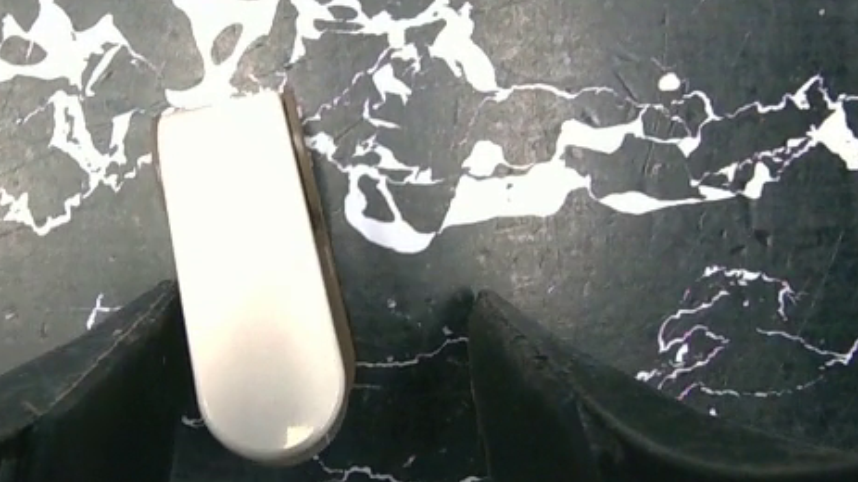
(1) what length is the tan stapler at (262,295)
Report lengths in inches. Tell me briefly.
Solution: Around 2.3in long.
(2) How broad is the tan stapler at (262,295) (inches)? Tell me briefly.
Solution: Maybe 0.9in.
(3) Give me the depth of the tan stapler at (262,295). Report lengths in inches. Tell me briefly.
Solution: The camera is 4.3in from the tan stapler at (262,295).
